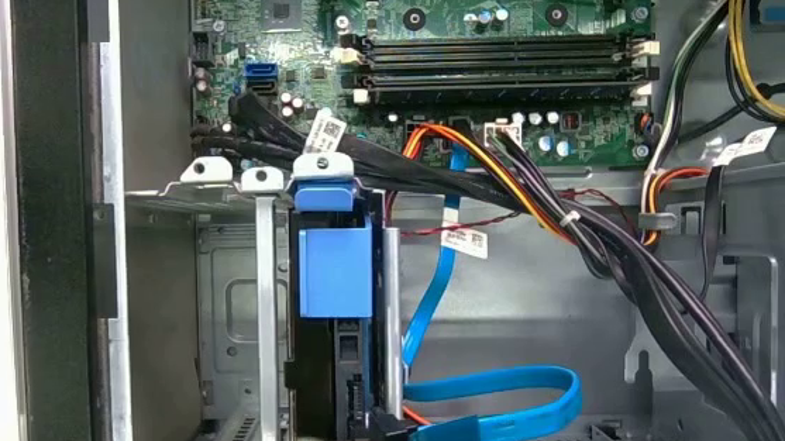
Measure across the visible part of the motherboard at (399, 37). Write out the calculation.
Physical span ≈ 23.8 cm
Edges: (193, 37), (651, 37)
Span in pixels = 651 − 193 = 458 px
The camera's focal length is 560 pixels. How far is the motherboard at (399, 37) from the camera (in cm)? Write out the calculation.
Depth = focal length × physical span ÷ span in pixels = 560 × 23.8 ÷ 458 = 29.1 cm
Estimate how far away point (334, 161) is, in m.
0.162
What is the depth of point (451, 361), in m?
0.323
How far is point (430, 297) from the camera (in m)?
0.252
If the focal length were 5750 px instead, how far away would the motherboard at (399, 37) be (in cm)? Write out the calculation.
Depth = focal length × physical span ÷ span in pixels = 5750 × 23.8 ÷ 458 = 298.8 cm
